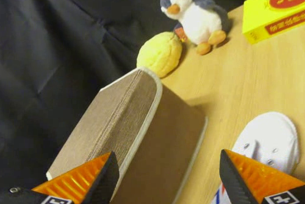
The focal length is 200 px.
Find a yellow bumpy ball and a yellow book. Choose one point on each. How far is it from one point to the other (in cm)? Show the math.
Yellow bumpy ball: at (160, 54), depth ≈ 59.8 cm
Yellow book: at (294, 1), depth ≈ 33.4 cm
Difference across the image ≈ 30.6 cm
Depth difference = 59.8 - 33.4 = 26.4 cm
Distance = √(difference across the image² + depth difference²) = √(30.6² + 26.4²) = 40.4 cm
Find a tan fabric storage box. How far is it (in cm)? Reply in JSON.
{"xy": [160, 162], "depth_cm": 25.9}
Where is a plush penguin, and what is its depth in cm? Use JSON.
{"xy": [197, 18], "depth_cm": 51.5}
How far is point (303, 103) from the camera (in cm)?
22.7
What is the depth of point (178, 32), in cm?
60.2
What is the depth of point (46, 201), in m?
0.061
